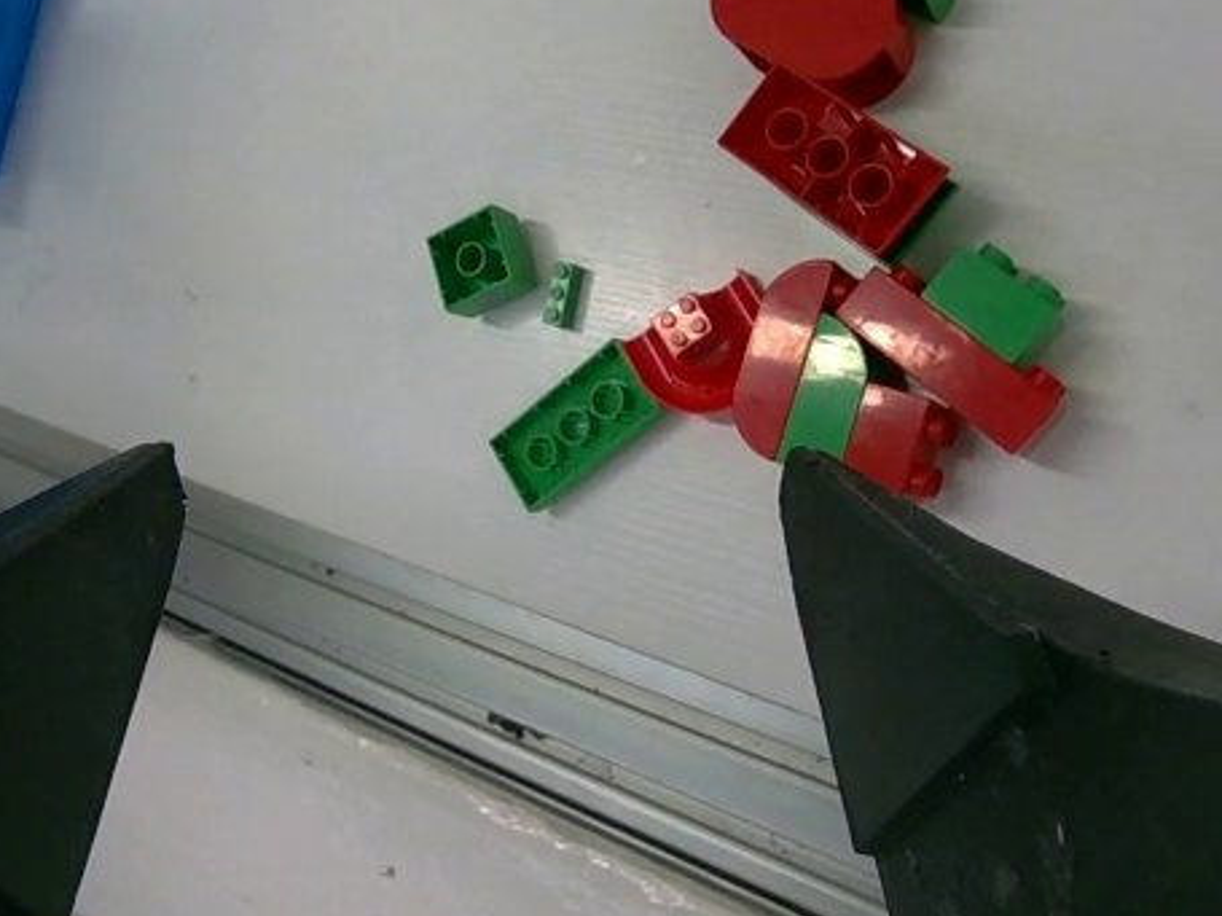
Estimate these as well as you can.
From this view, does the red lego seen at (807,141) appear narrower than 1.5 cm?
=> no
With the gripper camera fixed, should the red lego seen at (807,141) be shifted right or left to centre it horizontally?
=> left
